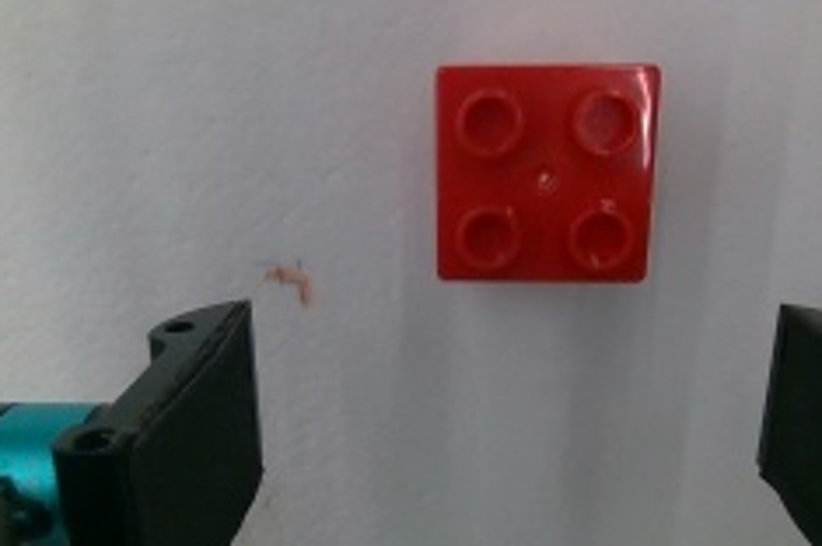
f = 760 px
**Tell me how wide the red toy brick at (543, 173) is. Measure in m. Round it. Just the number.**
0.03

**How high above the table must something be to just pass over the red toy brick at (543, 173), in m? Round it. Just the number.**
0.04

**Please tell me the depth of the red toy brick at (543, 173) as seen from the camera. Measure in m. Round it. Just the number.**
0.11

